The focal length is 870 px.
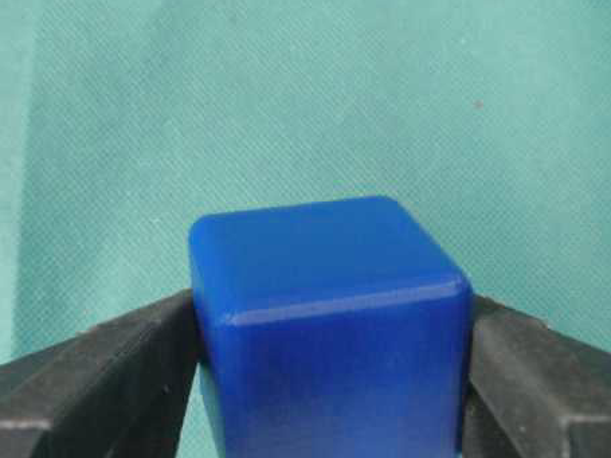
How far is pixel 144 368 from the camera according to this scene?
123mm

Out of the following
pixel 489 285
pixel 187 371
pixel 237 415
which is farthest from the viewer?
pixel 489 285

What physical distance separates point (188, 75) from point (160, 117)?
0.01 meters

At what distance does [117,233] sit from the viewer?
0.800 ft

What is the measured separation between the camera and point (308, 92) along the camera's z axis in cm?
25.3

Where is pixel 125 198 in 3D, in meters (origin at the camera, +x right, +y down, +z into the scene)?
(-0.050, -0.009, 0.246)

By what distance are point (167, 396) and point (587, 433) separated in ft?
0.23

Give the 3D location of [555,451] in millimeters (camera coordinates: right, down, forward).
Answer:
(27, 24, 94)

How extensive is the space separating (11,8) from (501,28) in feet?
0.47

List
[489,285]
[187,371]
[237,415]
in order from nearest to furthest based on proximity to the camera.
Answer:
[237,415]
[187,371]
[489,285]

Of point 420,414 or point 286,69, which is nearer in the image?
point 420,414

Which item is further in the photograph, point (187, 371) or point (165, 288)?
point (165, 288)

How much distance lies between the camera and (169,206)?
245 millimetres

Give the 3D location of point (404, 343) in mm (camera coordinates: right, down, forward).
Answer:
(14, 16, 119)

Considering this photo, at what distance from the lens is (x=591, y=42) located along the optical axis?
256 mm

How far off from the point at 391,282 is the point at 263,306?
1.8 cm

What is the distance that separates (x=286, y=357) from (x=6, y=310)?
147 millimetres

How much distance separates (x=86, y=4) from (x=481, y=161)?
0.12m

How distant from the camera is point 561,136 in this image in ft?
0.82

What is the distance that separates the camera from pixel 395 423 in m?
0.12

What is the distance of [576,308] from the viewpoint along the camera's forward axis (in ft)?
0.78

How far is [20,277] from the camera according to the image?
241 millimetres

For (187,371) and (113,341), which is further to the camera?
(187,371)
